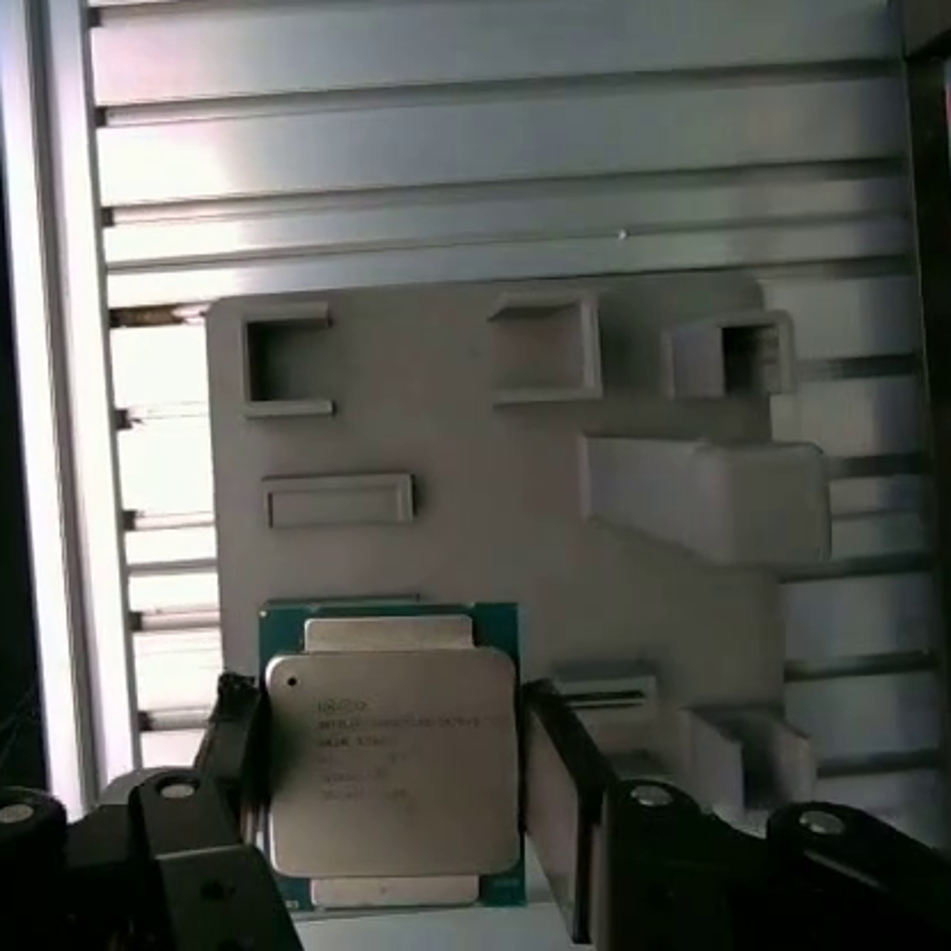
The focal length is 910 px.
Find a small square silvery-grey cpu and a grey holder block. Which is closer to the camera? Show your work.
Small square silvery-grey cpu: at (395, 761), depth ≈ 15.2 cm
Grey holder block: at (736, 502), depth ≈ 20.9 cm
Compare the depths: 15.2 < 20.9
Closer: small square silvery-grey cpu
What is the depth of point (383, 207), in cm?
35.2
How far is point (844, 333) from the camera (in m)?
0.353
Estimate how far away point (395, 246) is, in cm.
35.2
